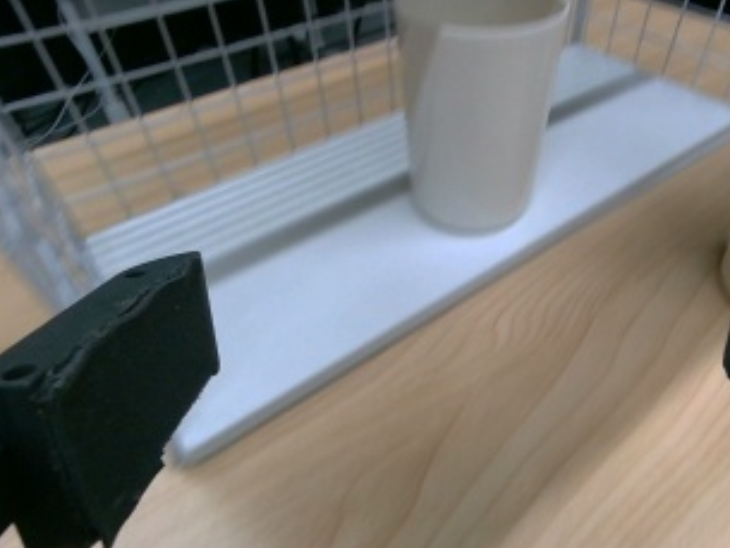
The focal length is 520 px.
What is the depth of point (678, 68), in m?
0.447
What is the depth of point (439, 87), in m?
0.213
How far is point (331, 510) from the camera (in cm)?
18.8
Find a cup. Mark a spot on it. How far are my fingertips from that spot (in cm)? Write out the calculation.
Where the fingertips would meet: at (456, 257), depth ≈ 10.8 cm
Cup: at (479, 39), depth ≈ 19.5 cm
Forward = object depth − fingertip depth = 19.5 − 10.8 = 8.7 cm
Right of the fingertips ≈ 1.3 cm
Down from the fingertips ≈ -8.6 cm
Total distance = √(forward² + right² + down²) = √(8.7² + 1.3² + (-8.6)²) = 12.3 cm
